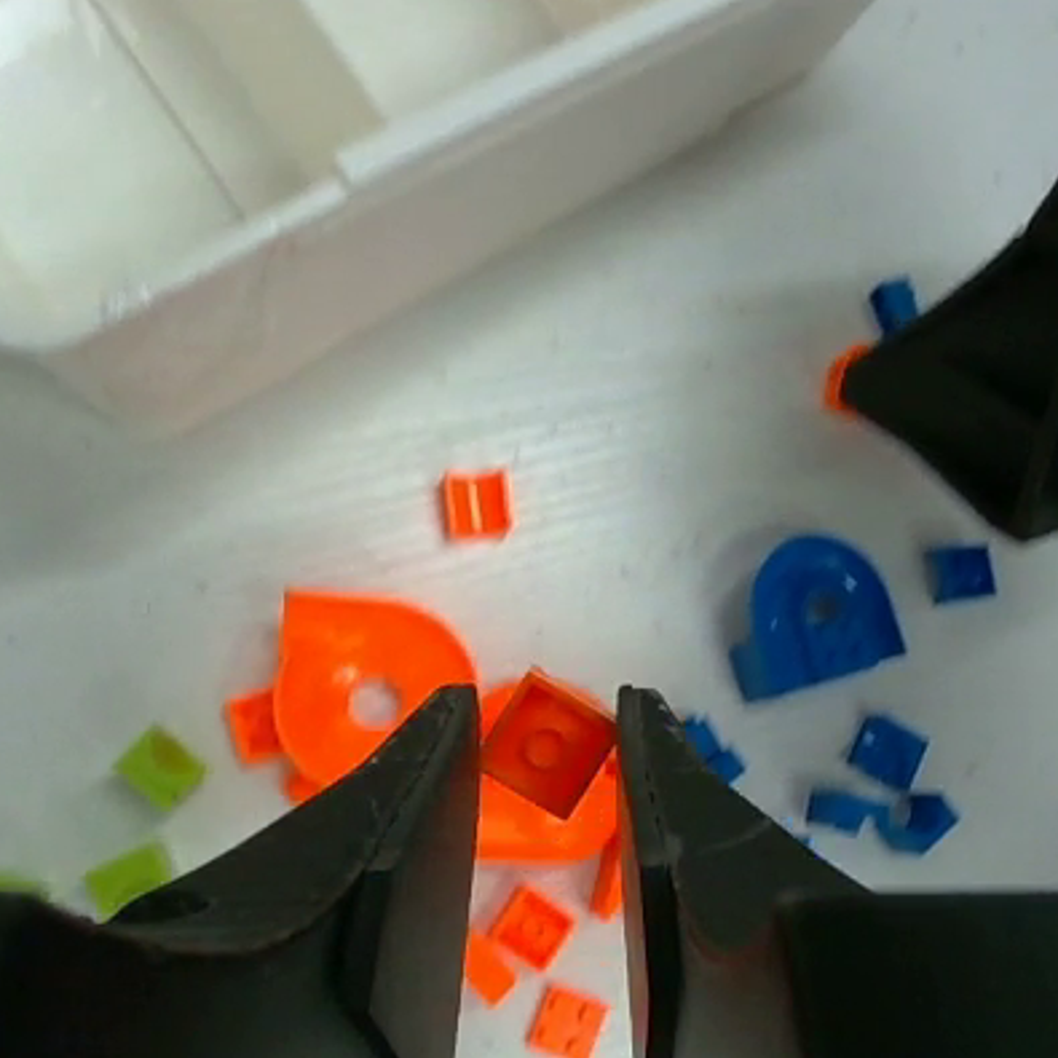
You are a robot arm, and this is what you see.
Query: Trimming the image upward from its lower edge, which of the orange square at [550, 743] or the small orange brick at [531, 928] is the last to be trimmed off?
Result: the orange square
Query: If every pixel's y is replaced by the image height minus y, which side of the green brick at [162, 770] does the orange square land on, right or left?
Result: right
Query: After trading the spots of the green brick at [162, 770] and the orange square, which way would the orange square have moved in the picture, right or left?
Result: left
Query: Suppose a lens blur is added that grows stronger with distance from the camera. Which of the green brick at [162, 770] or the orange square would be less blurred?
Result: the orange square
